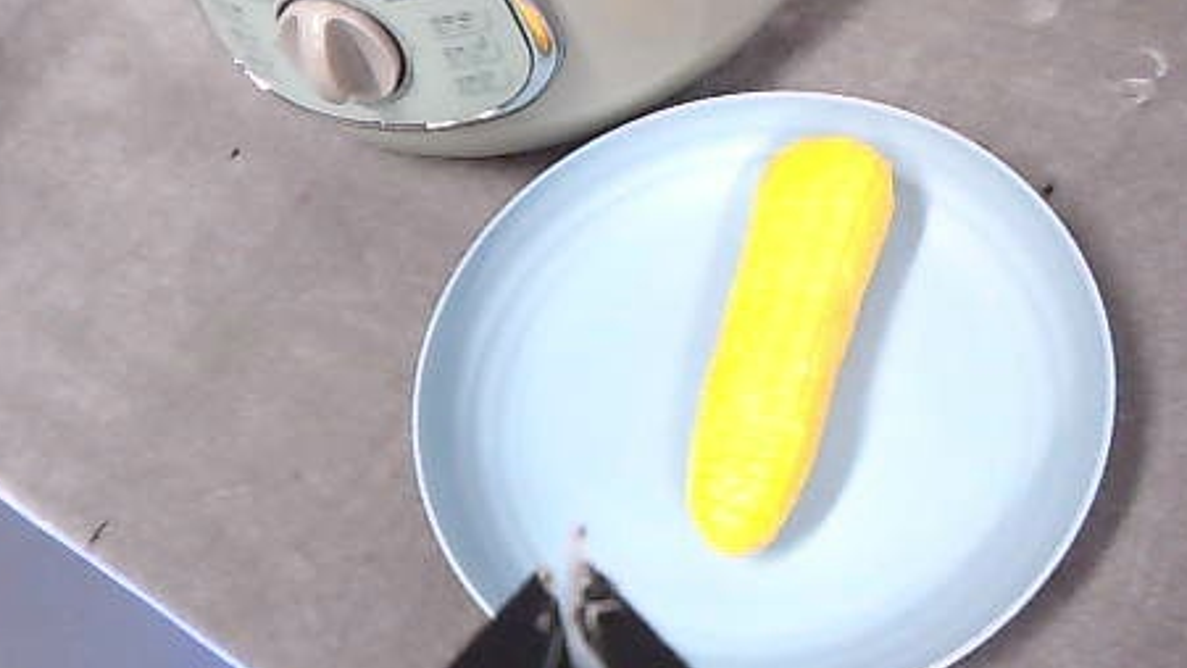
Input: How wide must the gripper open to fit around the corn?
A: 1.7 cm
B: 0.5 cm
C: 0.9 cm
D: 3.4 cm
Output: D: 3.4 cm
Input: How much does the corn measure along its longest side?
A: 12.8 cm
B: 8.0 cm
C: 5.0 cm
D: 3.1 cm
Output: A: 12.8 cm
Input: How far is the light blue plate from me, looking through this camera?
A: 231.6 cm
B: 69.9 cm
C: 127.2 cm
D: 38.4 cm
Output: D: 38.4 cm
Input: In this picture, how far from the camera is the corn?
A: 34.0 cm
B: 7.9 cm
C: 16.4 cm
D: 3.8 cm
Output: A: 34.0 cm
